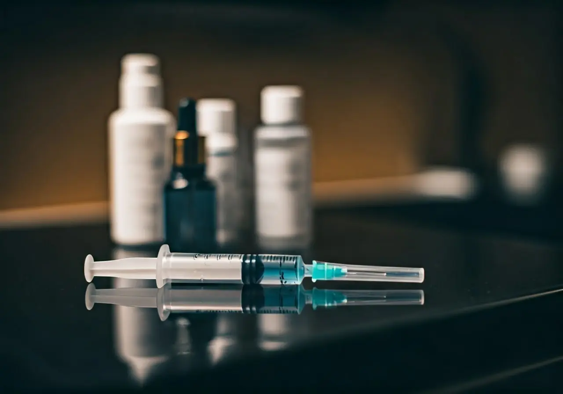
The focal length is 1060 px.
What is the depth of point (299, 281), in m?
0.547
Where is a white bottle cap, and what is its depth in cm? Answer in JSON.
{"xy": [140, 82], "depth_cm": 65.6}
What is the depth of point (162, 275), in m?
0.542
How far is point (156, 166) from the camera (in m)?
0.663
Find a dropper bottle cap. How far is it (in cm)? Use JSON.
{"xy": [188, 137], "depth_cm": 62.5}
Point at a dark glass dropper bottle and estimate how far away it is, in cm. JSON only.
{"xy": [189, 190], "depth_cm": 62.8}
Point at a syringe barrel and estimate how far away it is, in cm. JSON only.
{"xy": [228, 268], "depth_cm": 54.2}
